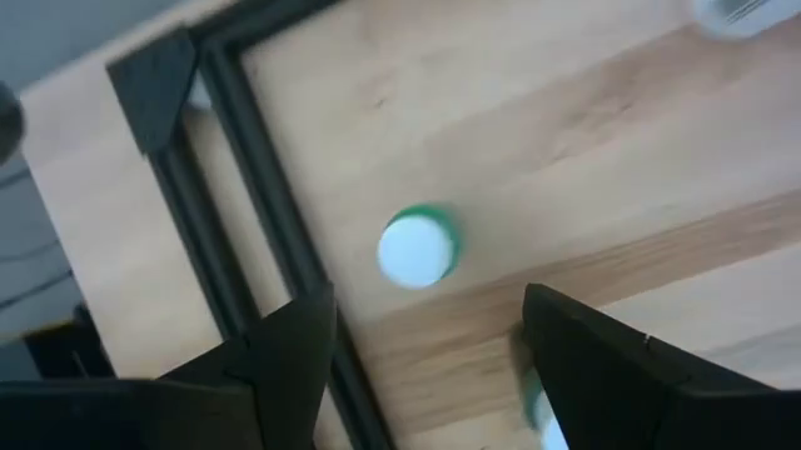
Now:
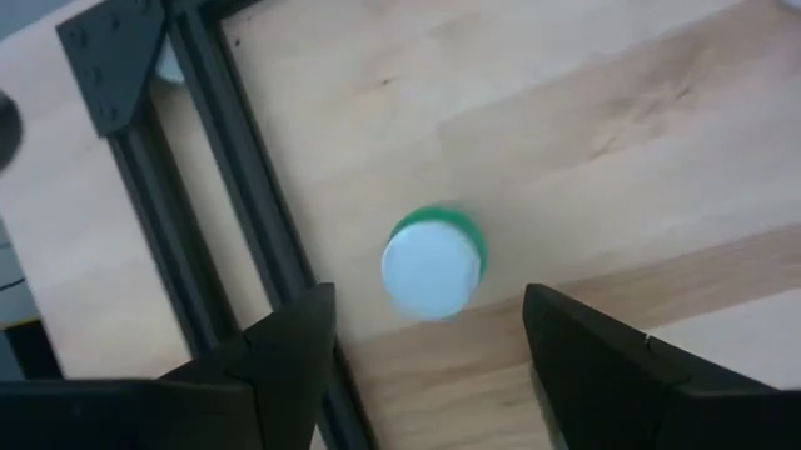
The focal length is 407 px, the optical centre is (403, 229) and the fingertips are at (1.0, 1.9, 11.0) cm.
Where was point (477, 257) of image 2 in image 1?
[451, 246]
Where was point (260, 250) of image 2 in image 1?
[280, 248]
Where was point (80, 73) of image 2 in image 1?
[126, 103]
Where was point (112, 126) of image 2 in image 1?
[152, 145]
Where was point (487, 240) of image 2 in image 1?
[466, 231]
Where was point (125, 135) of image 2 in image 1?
[164, 153]
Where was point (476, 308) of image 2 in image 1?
[459, 290]
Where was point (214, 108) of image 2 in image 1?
[237, 127]
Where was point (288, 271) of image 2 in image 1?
[303, 266]
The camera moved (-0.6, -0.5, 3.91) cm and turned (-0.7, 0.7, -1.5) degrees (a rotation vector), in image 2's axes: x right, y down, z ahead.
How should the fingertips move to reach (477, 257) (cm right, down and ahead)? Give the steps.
Match in image 1: (451, 246)
Lens distortion: small
Without the rotation = (451, 246) rotated by (0.7, -0.7, 1.5) degrees = (446, 242)
Shift in x = 446 − 477 = -31 px
Pixels from centre = 446 − 403 = 43 px
Depth = (focal length × move right − pixels from centre × move ahead) / shift = (407 × (-0.6) − 43 × 3.91) / (-31) = (-244.2 − 168.13) / (-31) = -412.33 / (-31) = 13.3 cm
Right of the camera = (x − centre x) × depth / focal length = (477 − 403) × 13.3 / 407 = 2.4 cm
Down from the camera = (y − centre y) × depth / focal length = (257 − 229) × 13.3 / 407 = 0.9 cm
Offset = (right, down, depth) − fingertips = (2.4, 0.9, 13.3) − (1.0, 1.9, 11.0) = (1.4, -1.0, 2.3) cm
Would the fingertips close on that exact spot? no
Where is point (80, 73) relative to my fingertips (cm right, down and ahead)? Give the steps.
Match in image 1: (126, 103)
Lens distortion: small
Without the rotation = (126, 103) rotated by (0.7, -0.7, 1.5) degrees = (121, 89)
Shift in x = 121 − 80 = 41 px
Pixels from centre = 121 − 403 = -282 px
Depth = (focal length × move right − pixels from centre × move ahead) / shift = (407 × (-0.6) − (-282) × 3.91) / 41 = (-244.2 − (-1102.62)) / 41 = 858.42 / 41 = 20.9 cm
Right of the camera ≈ -16.8 cm
Down from the camera ≈ -8.2 cm
Offset = (right, down, depth) − fingertips = (-16.8, -8.2, 20.9) − (1.0, 1.9, 11.0) = (-17.8, -10.1, 9.9) cm
Would the fingertips close on that exact spot? no
